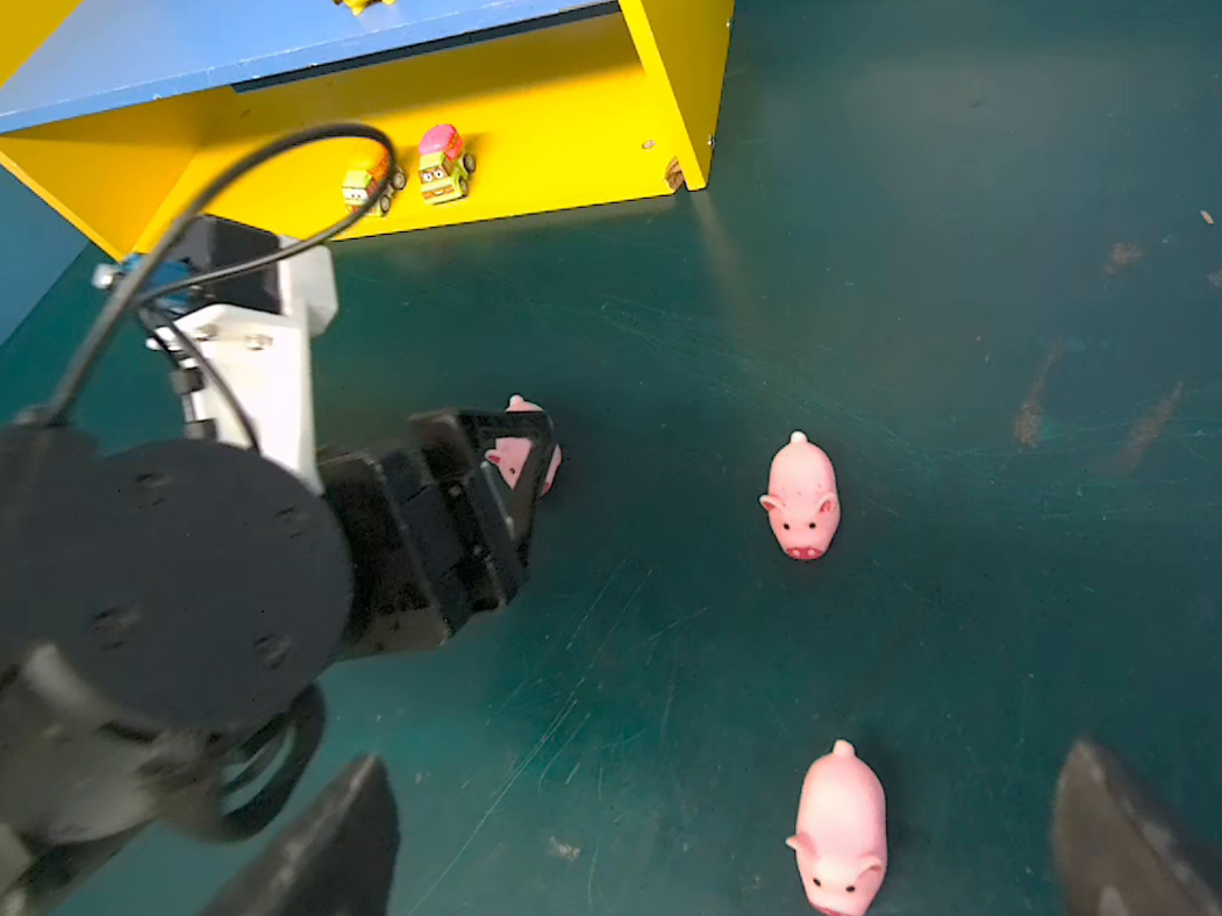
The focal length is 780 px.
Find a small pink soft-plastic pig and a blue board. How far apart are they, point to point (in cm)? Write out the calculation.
Small pink soft-plastic pig: pixel (834, 844), depth ≈ 27.3 cm
Blue board: pixel (206, 11), depth ≈ 54.6 cm
Offset in the image plane ≈ 54.9 cm
Depth offset = 54.6 − 27.3 = 27.3 cm
Straight-line distance = √(offset in the image plane² + depth offset²) = √(54.9² + 27.3²) = 61.3 cm
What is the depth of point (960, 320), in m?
0.41
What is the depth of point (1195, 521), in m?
0.32
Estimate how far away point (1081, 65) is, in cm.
48.4
